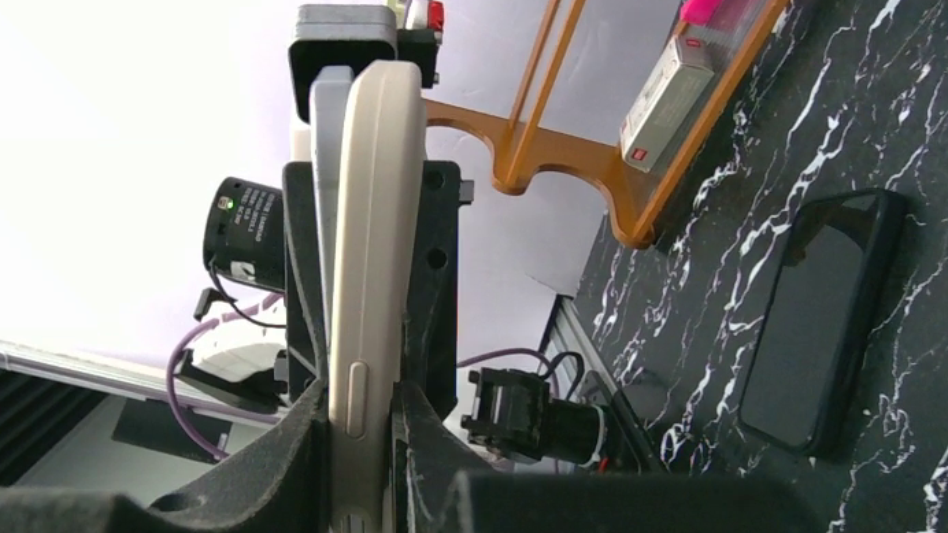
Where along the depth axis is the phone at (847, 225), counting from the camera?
32.8 centimetres
